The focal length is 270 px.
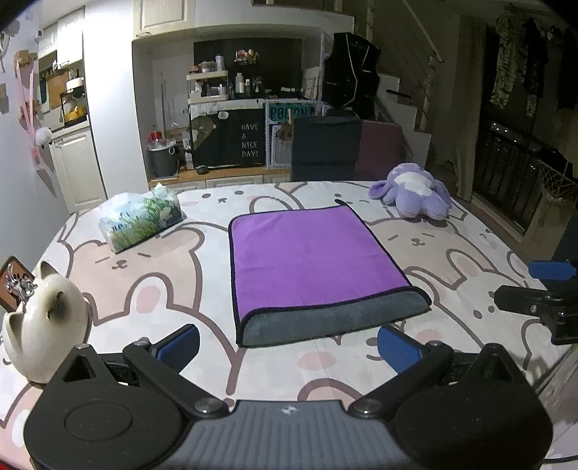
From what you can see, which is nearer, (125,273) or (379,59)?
(125,273)

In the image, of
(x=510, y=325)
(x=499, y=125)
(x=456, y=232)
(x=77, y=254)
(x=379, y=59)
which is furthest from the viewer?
(x=499, y=125)

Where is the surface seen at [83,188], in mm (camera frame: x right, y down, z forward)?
(-1827, -675, 1844)

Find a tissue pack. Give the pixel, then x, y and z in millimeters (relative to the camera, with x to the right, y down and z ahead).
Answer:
(141, 221), at (-291, -85, 477)

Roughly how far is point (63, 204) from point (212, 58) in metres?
1.75

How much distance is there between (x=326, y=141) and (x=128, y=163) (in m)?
1.61

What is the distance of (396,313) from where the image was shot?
36.8 centimetres

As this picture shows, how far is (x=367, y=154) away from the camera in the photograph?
1910 millimetres

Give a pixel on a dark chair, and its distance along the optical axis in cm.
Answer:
(325, 148), 127.2 cm

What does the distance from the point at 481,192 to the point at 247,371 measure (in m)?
3.25

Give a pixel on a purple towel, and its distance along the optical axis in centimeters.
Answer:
(310, 256), 47.8 centimeters

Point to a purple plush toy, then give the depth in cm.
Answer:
(415, 195), 58.5 cm

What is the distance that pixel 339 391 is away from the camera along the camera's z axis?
0.29 meters

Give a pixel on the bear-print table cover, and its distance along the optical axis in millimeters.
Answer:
[163,289], 408 millimeters

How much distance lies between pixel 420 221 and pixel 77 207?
2688 millimetres

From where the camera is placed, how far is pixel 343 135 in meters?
1.25

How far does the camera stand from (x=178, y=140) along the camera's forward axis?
206.1 cm

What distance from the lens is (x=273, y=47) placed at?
5.856ft

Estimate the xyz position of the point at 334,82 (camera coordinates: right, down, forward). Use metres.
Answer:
(0.355, -1.368, 1.691)

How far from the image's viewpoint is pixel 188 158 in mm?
2076

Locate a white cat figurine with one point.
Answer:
(43, 318)

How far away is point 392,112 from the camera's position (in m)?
1.93

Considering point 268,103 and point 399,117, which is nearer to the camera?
point 268,103
